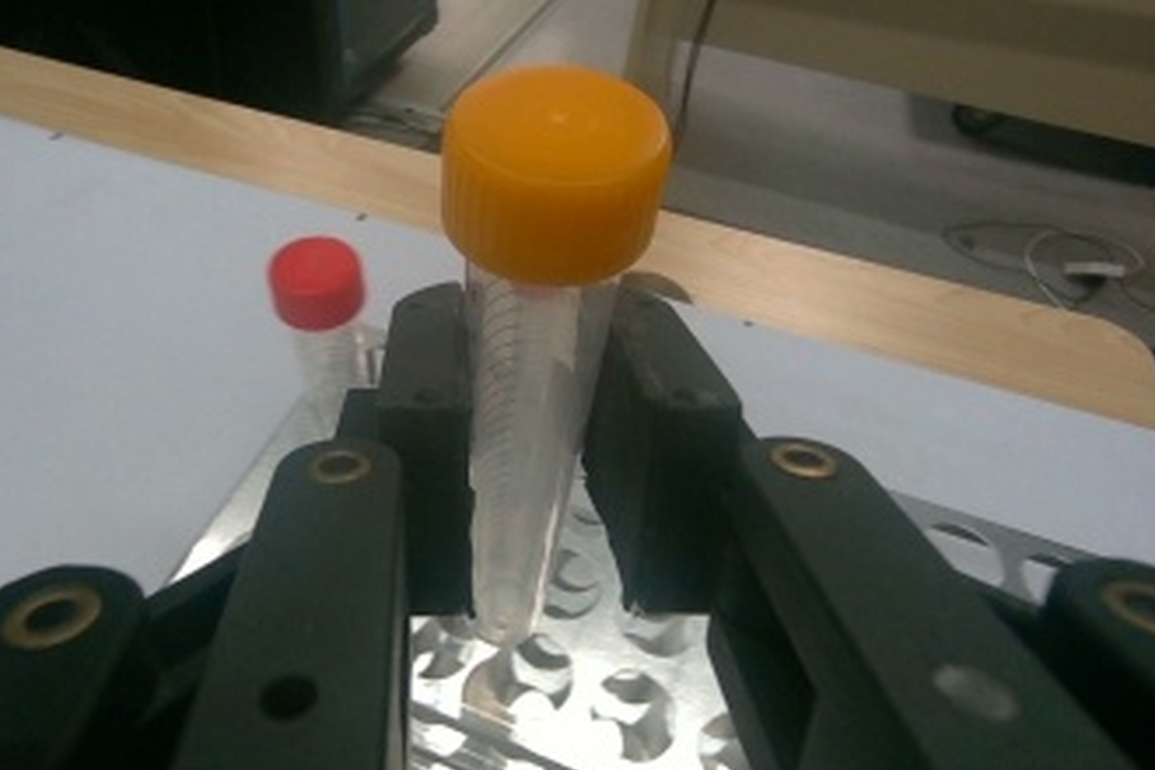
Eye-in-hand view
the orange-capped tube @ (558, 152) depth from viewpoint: 5.9 cm
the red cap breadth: 2.0 cm
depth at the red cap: 16.7 cm
